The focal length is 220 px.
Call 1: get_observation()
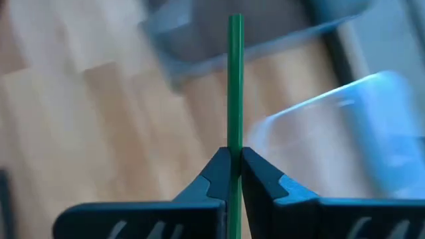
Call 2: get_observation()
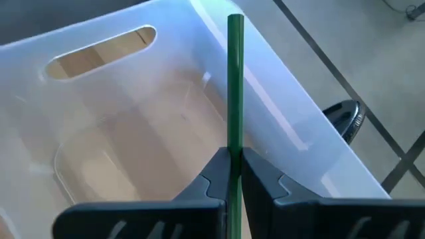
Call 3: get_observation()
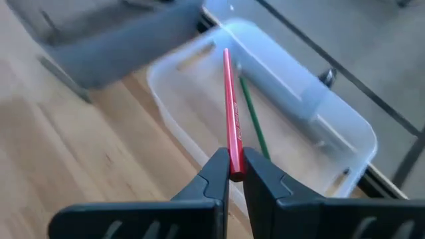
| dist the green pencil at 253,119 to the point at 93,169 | 192 mm |
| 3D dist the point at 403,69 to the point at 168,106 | 2211 mm |
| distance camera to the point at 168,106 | 269 mm |
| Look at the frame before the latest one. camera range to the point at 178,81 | 186 mm |
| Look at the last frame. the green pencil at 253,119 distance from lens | 277 mm |
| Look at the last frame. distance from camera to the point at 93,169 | 222 mm |
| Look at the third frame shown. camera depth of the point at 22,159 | 213 mm |
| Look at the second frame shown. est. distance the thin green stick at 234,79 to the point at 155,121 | 95 mm |
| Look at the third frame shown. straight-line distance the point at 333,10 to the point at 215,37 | 2163 mm |
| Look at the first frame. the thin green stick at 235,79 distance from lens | 96 mm |
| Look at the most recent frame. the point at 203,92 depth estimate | 287 mm |
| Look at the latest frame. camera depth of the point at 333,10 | 1907 mm |
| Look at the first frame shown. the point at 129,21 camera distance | 234 mm |
